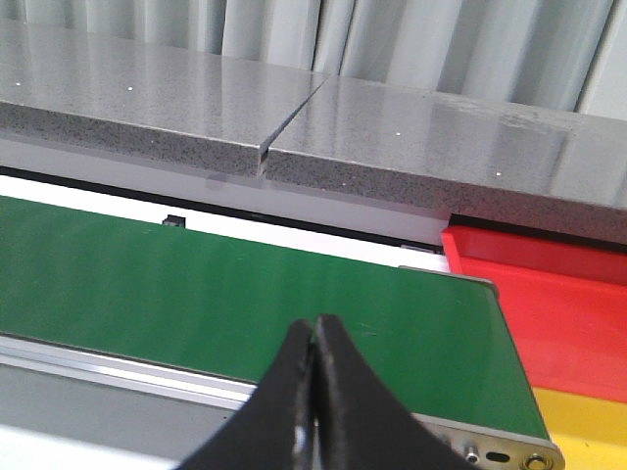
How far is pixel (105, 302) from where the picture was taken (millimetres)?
300 millimetres
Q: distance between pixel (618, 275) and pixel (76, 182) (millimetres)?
643 millimetres
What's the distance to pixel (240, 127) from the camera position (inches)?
23.2 inches
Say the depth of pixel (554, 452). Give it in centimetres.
24.5 centimetres
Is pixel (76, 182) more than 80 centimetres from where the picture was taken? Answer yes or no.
no
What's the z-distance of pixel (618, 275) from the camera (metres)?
0.539 metres
